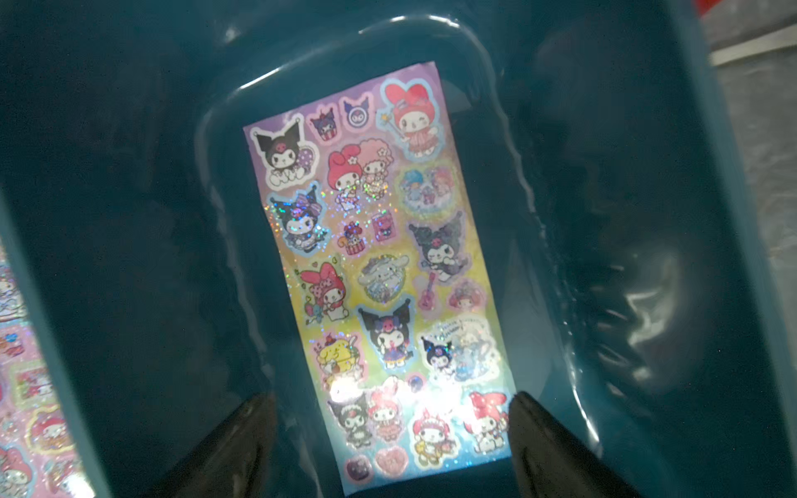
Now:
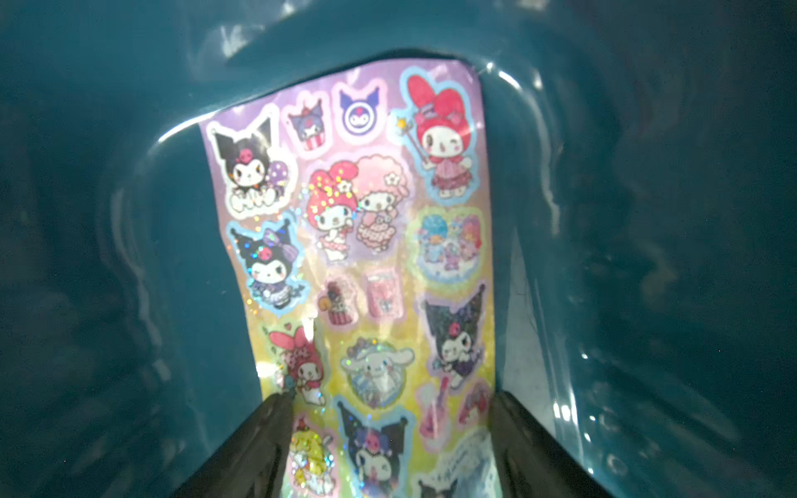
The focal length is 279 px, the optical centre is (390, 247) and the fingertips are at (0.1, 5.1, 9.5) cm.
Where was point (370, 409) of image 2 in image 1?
[383, 304]
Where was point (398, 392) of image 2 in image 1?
[402, 284]
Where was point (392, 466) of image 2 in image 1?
[404, 333]
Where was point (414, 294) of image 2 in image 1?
[404, 222]
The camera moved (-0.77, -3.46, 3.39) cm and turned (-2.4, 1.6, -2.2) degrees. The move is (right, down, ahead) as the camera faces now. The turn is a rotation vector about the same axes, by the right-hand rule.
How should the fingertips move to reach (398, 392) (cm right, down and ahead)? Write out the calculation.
Match in image 1: (402, 284)
Lens distortion: small
With the camera's turn undone = (402, 284) rotated by (2.4, -1.6, 2.2) degrees = (393, 272)
Parallax in y = 272 - 392 = -120 px
Pixels from centre = 272 - 247 = 25 px
Depth = (focal length · move down - pixels from centre · move ahead) / parallax = (279 · (-3.46) - 25 · 3.39) / (-120) = (-965.34 - 84.75) / (-120) = -1050.09 / (-120) = 8.8 cm
Right of the camera ≈ 0.3 cm
Down from the camera ≈ 4.2 cm
Offset = (right, down, depth) - fingertips = (0.3, 4.2, 8.8) - (0.1, 5.1, 9.5) = (0.2, -0.9, -0.7) cm
Between the fingers? maybe
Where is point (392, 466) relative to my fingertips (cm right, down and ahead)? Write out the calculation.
Match in image 1: (404, 333)
Lens distortion: small
With the camera's turn undone = (404, 333) rotated by (2.4, -1.6, 2.2) degrees = (393, 321)
Parallax in y = 321 - 466 = -145 px
Pixels from centre = 321 - 247 = 74 px
Depth = (focal length · move down - pixels from centre · move ahead) / parallax = (279 · (-3.46) - 74 · 3.39) / (-145) = (-965.34 - 250.86) / (-145) = -1216.2 / (-145) = 8.4 cm
Right of the camera ≈ 0.1 cm
Down from the camera ≈ 6.2 cm
Offset = (right, down, depth) - fingertips = (0.1, 6.2, 8.4) - (0.1, 5.1, 9.5) = (0.0, 1.1, -1.1) cm
Between the fingers? yes
